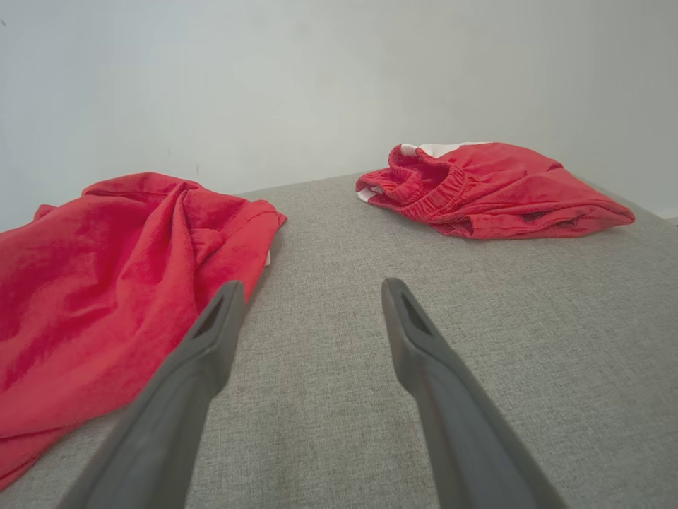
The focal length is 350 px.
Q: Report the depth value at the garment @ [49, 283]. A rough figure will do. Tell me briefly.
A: The distance between the lens and the garment @ [49, 283] is 9 in.
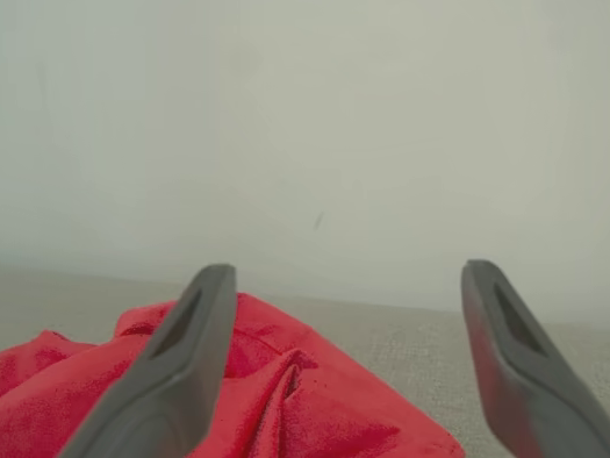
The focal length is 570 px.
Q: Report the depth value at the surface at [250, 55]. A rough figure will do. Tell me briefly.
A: The distance between the lens and the surface at [250, 55] is 20 in.
